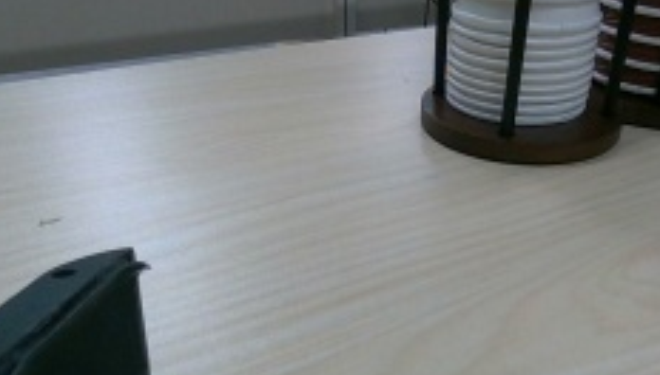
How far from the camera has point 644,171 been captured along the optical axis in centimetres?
28.3

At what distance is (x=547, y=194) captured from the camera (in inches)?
10.54

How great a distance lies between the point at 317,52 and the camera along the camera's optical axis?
469 mm

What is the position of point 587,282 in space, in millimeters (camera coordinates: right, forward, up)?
(91, 211, -34)

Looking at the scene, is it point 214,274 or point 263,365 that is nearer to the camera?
point 263,365

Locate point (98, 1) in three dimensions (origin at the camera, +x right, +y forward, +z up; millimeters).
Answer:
(-532, 1504, 429)

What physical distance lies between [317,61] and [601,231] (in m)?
0.263

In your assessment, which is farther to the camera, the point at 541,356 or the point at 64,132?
the point at 64,132

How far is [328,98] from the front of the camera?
14.98 inches

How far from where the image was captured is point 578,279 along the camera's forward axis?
21.2cm

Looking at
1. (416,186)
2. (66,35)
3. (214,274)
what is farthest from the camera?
(66,35)

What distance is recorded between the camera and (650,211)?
0.826 feet

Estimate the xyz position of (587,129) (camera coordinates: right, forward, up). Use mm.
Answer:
(129, 301, 29)

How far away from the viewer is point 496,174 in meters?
0.286

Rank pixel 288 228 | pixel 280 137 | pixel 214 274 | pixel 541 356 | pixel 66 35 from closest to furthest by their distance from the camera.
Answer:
pixel 541 356 → pixel 214 274 → pixel 288 228 → pixel 280 137 → pixel 66 35

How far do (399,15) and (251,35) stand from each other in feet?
1.412

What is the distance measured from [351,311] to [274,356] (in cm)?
3.1

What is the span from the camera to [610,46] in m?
0.343

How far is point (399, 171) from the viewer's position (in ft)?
0.952

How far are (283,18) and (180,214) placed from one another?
1496 mm

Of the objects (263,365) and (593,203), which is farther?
(593,203)

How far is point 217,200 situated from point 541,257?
5.37 inches

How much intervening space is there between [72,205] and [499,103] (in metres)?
0.201
